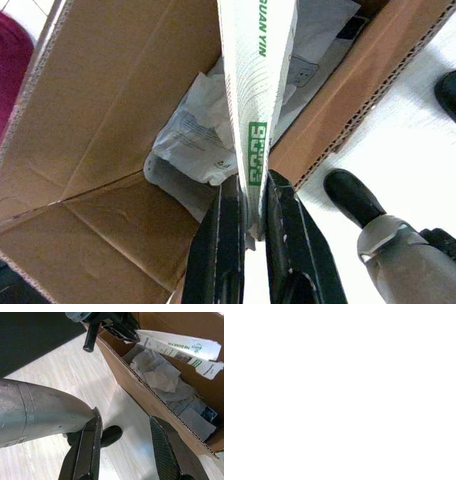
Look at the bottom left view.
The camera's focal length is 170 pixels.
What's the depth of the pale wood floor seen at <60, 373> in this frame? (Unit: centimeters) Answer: about 85.1 centimeters
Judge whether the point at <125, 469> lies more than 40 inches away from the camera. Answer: no
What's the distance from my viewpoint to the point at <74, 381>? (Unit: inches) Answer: about 31.9 inches
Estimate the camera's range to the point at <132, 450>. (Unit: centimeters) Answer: about 63.9 centimeters
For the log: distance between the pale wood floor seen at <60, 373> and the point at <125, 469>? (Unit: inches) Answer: about 21.1 inches
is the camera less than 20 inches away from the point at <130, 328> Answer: yes
